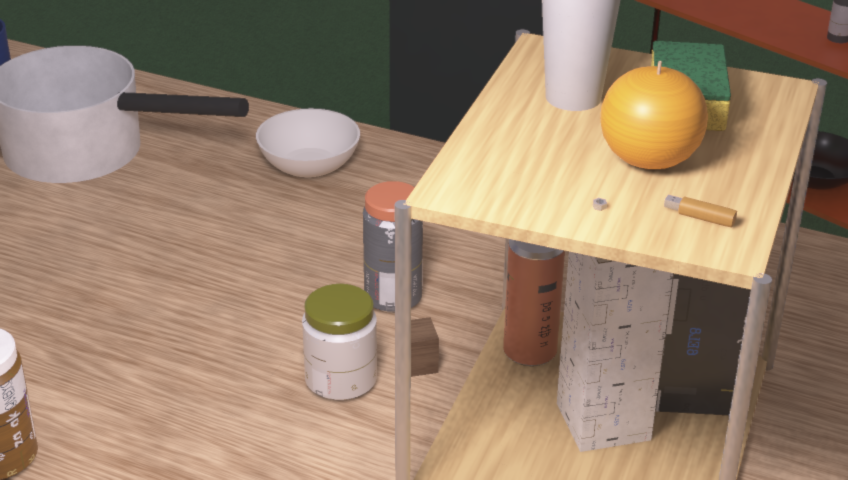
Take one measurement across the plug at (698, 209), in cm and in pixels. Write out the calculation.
Actual size ~ 5.4 cm
Opposite edges: (664, 200), (735, 219)
Size in the image = sqrt((735 - 664)**2 + (219 - 200)**2) = 73 px
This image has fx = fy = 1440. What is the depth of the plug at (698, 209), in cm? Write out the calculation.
Distance from the camera = focal length * actual size / size in the image = 1440 * 5.4 / 73 = 106.5 cm
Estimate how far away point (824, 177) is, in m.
2.82
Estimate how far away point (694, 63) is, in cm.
119.3
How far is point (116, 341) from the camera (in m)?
1.44
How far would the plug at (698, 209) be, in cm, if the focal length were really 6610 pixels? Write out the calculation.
Distance from the camera = focal length * actual size / size in the image = 6610 * 5.4 / 73 = 489.0 cm
